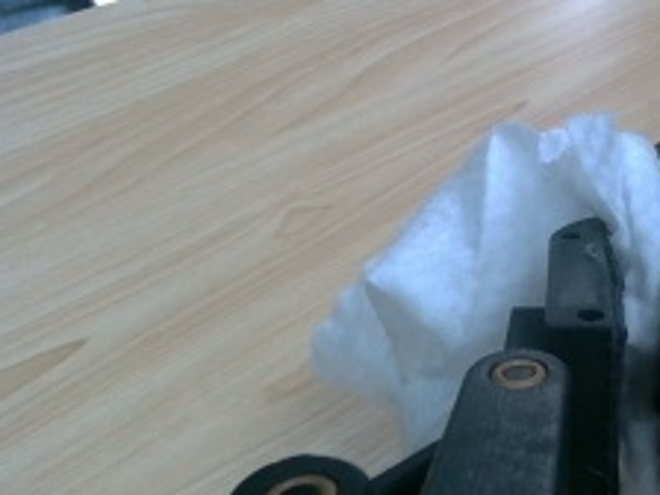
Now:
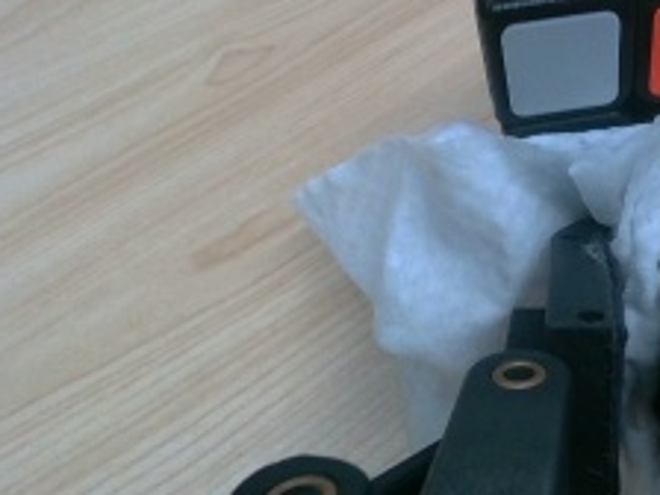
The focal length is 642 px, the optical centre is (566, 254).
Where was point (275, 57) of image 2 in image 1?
[332, 215]
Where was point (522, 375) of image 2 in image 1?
on the gripper
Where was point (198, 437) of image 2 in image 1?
out of view
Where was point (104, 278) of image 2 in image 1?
[189, 407]
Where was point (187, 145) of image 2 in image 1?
[258, 291]
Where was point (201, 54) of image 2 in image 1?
[271, 210]
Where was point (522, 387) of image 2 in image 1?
on the gripper
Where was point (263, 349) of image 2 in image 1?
hidden
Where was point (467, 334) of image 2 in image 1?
hidden
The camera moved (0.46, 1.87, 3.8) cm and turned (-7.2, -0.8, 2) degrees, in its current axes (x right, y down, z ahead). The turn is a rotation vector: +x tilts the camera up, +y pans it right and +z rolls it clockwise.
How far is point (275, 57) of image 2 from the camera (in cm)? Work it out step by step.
In image 1: (332, 215)
Lens distortion: small
Without the rotation = (332, 215) rotated by (7.2, 0.8, -2) degrees = (336, 142)
Disparity in y = 142 - 57 = 85 px
Pixels from centre = 142 - 254 = -112 px
Depth = (focal length * move down - pixels from centre * move ahead) / disparity = (642 * 1.87 - (-112) * 3.8) / 85 = (1200.54 - (-425.6)) / 85 = 1626.14 / 85 = 19.1 cm
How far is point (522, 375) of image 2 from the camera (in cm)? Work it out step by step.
In image 1: it moves with the camera, so can't triangulate
Depth by eye ≈ 6.8 cm
